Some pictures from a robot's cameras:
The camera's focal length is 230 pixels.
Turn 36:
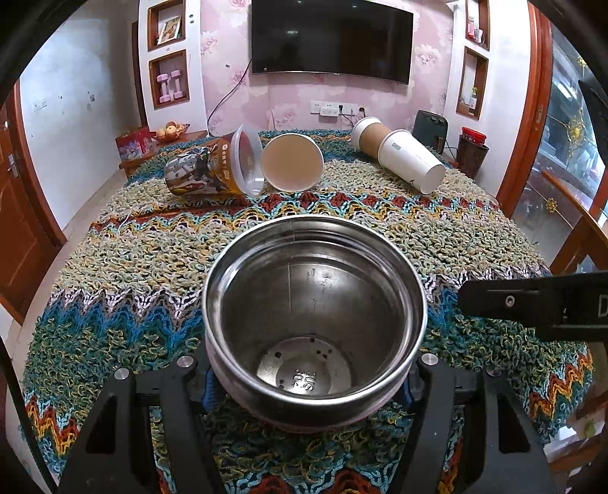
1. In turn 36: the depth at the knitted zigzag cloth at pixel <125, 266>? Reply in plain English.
184 mm.
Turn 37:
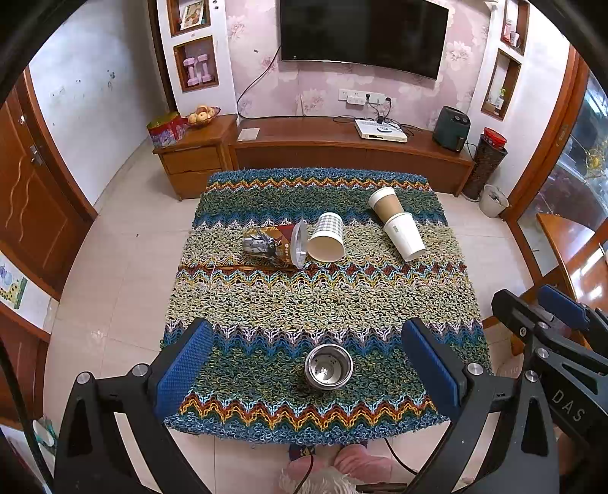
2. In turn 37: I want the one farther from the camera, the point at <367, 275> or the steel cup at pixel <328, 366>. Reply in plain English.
The point at <367, 275> lies farther out.
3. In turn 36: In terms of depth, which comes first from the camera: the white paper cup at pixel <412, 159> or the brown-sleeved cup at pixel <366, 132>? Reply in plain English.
The closer one is the white paper cup.
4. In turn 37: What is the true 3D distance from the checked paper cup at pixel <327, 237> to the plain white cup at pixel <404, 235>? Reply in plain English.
~160 mm
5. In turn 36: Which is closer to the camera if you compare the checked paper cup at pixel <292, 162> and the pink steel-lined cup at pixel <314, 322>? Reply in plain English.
Pretty sure it's the pink steel-lined cup.
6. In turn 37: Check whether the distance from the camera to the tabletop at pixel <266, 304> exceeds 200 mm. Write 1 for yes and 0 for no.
1
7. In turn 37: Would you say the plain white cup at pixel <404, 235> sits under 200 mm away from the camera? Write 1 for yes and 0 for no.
0
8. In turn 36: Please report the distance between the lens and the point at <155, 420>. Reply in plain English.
Close to 94 mm.
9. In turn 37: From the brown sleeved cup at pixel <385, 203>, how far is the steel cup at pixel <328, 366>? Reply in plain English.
It's about 351 mm.
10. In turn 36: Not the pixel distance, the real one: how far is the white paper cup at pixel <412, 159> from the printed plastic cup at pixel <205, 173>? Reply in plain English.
~251 mm
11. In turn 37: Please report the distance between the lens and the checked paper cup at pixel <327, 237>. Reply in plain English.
410 mm or so.
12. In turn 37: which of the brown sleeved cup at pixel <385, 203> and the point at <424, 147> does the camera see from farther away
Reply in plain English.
It would be the point at <424, 147>.
